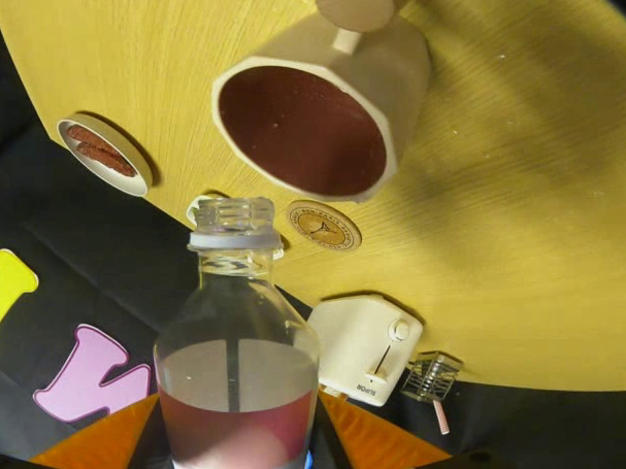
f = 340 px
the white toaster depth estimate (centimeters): 45.4
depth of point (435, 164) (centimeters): 28.3
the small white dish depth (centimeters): 51.1
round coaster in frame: Yes.
